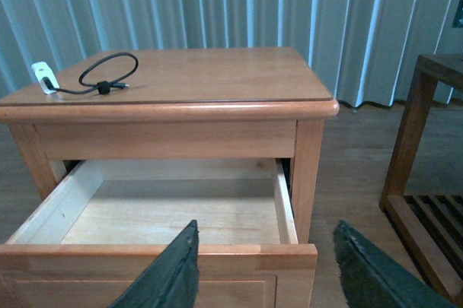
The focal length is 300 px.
**If the gripper were to line up with the drawer at pixel (176, 213), would it shift left or right?**
left

**Robot, how far forward along the gripper's axis is the drawer at pixel (176, 213) from your fingertips? Use metres.**
0.313

